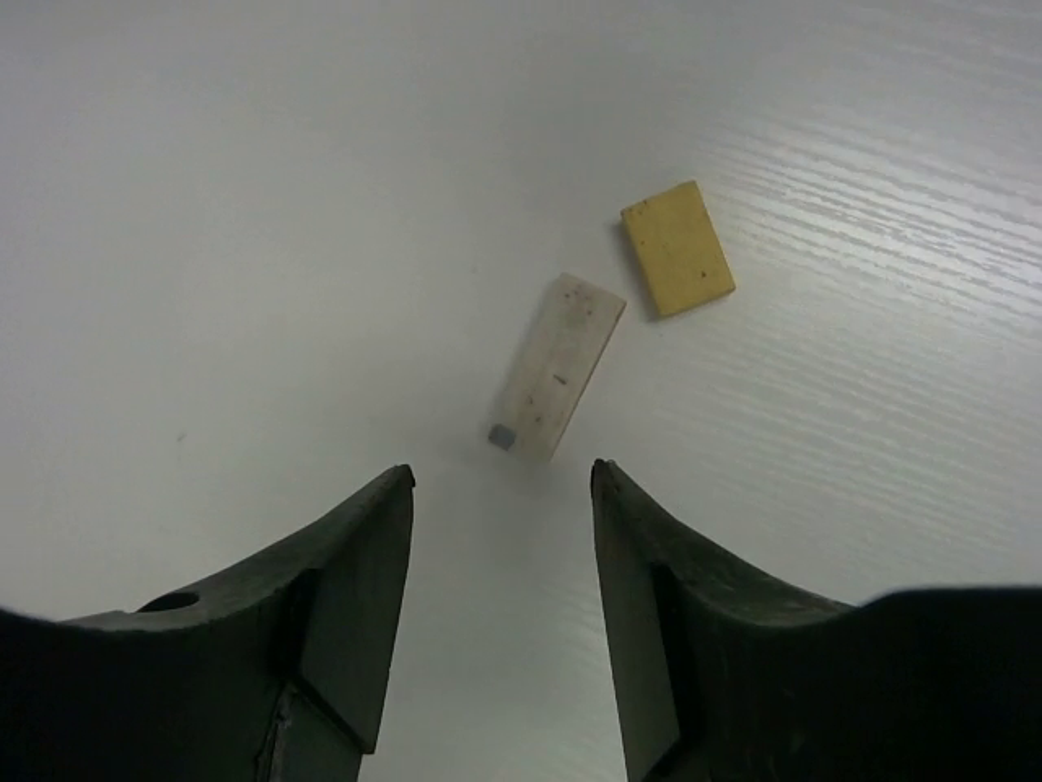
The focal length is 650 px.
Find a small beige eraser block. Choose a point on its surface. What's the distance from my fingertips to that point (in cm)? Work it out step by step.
Where the fingertips would meet: at (501, 478), depth ≈ 14.9 cm
Small beige eraser block: at (671, 232), depth ≈ 17.6 cm
Ahead = object depth - fingertip depth = 17.6 - 14.9 = 2.7 cm
Right of the fingertips ≈ 4.6 cm
Down from the fingertips ≈ -6.4 cm
Distance = √(ahead² + right² + down²) = √(2.7² + 4.6² + (-6.4)²) = 8.3 cm
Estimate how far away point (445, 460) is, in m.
0.208
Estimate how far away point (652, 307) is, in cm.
19.0
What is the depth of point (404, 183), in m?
0.203
